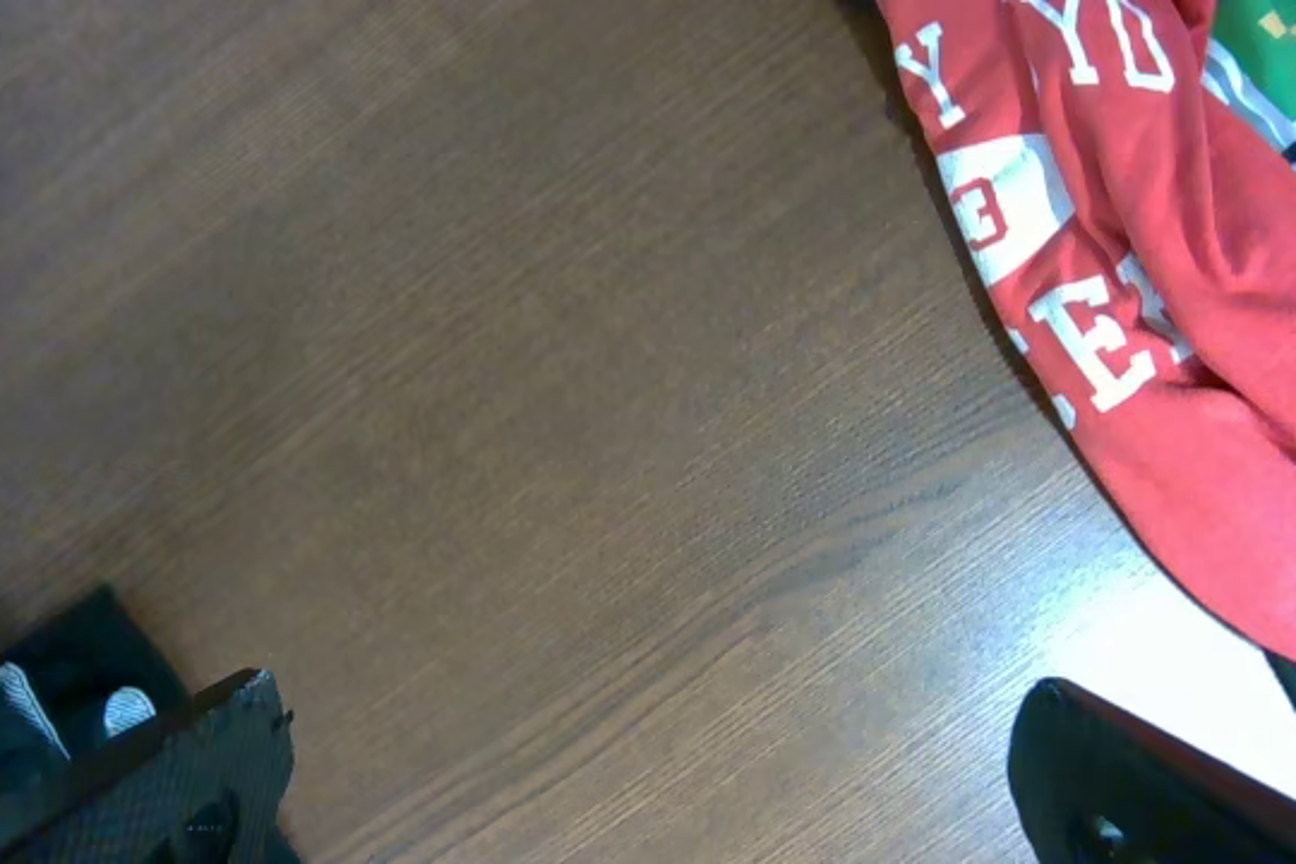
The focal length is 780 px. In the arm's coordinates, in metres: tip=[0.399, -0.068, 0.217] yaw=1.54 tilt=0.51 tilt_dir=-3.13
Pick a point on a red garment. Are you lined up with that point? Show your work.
Red garment: pixel (1249, 435)
Going straight down, the gripper lands at: (663, 560)
Gap right in the picture ≈ 0.225 m
Gap up in the picture ≈ 0.051 m
Picture right, in the arm's axes = (cos(yaw), sin(yaw)) = (cos(1.54), sin(1.54)) = (0.031, 1.000)
Picture up, in the arm's axes = (-sin(yaw), cos(yaw)) = (-1.000, 0.031)
Move = gap right · picture right + gap up · picture up = 0.225 · (0.031, 1.000) + 0.051 · (-1.000, 0.031) = (-0.044, 0.227) m
Target = tip + move = (0.399, -0.068) + (-0.044, 0.227) = (0.355, 0.159) m
Length of the move = √((-0.044)² + 0.227²) = 0.231 m
Lined up (within 0.02 m)? 0.231 ≥ 0.02, so no
